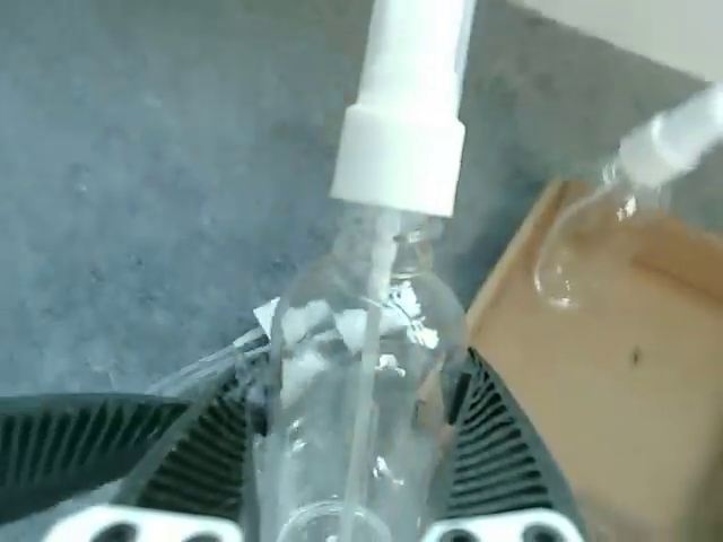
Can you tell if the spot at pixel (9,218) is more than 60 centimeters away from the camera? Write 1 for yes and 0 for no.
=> 0
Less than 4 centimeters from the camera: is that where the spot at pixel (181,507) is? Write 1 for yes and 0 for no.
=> 0
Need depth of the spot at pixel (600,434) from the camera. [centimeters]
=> Close to 25.6 centimeters.
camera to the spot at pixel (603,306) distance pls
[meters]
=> Maybe 0.287 meters.
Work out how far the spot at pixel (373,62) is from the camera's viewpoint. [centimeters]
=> I'd estimate 10.2 centimeters.
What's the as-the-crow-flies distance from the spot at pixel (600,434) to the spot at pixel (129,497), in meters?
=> roughly 0.240 meters
